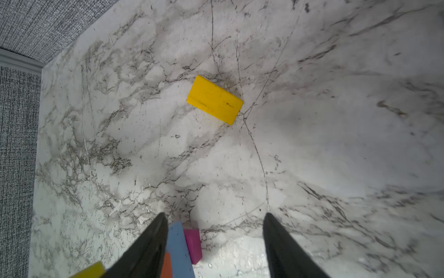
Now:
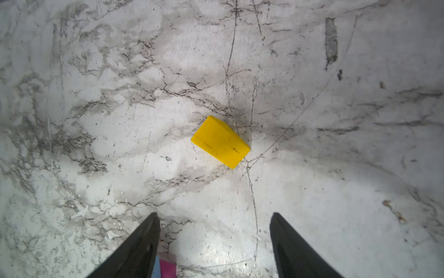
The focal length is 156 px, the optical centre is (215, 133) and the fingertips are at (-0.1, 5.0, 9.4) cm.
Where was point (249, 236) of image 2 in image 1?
[258, 181]
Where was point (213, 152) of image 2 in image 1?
[208, 109]
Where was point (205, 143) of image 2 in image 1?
[199, 102]
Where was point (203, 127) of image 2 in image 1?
[194, 86]
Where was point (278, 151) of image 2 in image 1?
[268, 94]
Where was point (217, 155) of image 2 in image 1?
[212, 112]
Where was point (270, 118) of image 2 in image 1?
[254, 69]
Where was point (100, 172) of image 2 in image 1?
[126, 168]
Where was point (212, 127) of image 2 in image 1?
[202, 85]
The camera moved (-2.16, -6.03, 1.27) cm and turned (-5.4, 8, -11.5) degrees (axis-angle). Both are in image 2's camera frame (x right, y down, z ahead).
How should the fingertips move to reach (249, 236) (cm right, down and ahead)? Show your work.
Same point in image 1: (258, 181)
Lens distortion: small
Corrected for the turn = (258, 181) rotated by (5.4, -8, 11.5) degrees = (226, 170)
Shift in y = 170 - 236 = -66 px
Pixels from centre = 170 - 133 = 37 px
Depth = (focal length * move down - pixels from centre * move ahead) / shift = (156 * (-6.03) - 37 * 1.27) / (-66) = (-940.68 - 46.99) / (-66) = -987.67 / (-66) = 15.0 cm
Right of the camera ~ 3.3 cm
Down from the camera ~ 9.3 cm
From the fingertips = (right, down, depth) - fingertips = (3.3, 9.3, 15.0) - (-0.1, 5.0, 9.4) = (3.4, 4.3, 5.6) cm
Between the fingers? no
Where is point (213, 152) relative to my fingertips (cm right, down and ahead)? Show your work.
Same point in image 1: (208, 109)
Lens distortion: small
Corrected for the turn = (208, 109) rotated by (5.4, -8, 11.5) degrees = (192, 90)
Shift in y = 90 - 152 = -62 px
Pixels from centre = 90 - 133 = -43 px
Depth = (focal length * move down - pixels from centre * move ahead) / shift = (156 * (-6.03) - (-43) * 1.27) / (-62) = (-940.68 - (-54.61)) / (-62) = -886.07 / (-62) = 14.3 cm
Right of the camera = (x - centre x) * depth / focal length = (213 - 215) * 14.3 / 156 = -0.2 cm
Down from the camera = (y - centre y) * depth / focal length = (152 - 133) * 14.3 / 156 = 1.7 cm
From the fingertips = (right, down, depth) - fingertips = (-0.2, 1.7, 14.3) - (-0.1, 5.0, 9.4) = (-0.1, -3.3, 4.9) cm
Between the fingers? no
